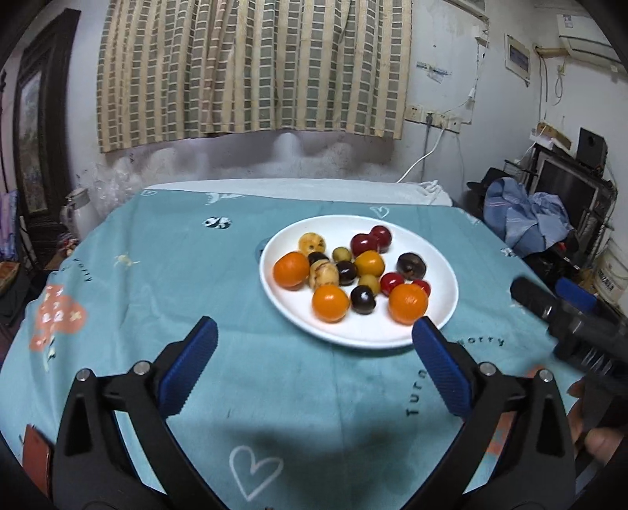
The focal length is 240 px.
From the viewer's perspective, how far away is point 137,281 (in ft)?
0.892

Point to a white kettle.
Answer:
(78, 212)

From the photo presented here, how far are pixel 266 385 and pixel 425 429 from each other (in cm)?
15.1

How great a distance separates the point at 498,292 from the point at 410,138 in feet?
3.209

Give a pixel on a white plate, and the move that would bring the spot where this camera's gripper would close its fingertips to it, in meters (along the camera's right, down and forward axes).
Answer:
(439,310), offset (0.149, 0.038, 0.120)

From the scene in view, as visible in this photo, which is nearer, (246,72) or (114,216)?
(114,216)

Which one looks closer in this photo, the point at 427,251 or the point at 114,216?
the point at 427,251

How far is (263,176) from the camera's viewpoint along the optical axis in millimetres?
1081

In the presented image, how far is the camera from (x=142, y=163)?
0.936 m

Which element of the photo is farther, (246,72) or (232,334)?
(246,72)

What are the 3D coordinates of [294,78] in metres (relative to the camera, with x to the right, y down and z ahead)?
(-0.078, -0.703, 0.815)

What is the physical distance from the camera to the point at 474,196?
1.133m

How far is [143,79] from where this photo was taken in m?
0.675

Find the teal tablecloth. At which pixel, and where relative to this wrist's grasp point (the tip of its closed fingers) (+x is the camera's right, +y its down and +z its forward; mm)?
[157, 282], offset (-216, 13, 150)

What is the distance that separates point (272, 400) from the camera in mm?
179

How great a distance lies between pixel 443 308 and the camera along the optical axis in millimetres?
249

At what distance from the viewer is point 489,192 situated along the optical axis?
873 millimetres

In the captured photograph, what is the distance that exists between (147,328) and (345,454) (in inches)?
9.57

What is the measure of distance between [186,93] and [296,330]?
99.2 centimetres

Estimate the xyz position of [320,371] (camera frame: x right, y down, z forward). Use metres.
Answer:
(0.006, 0.116, 0.207)
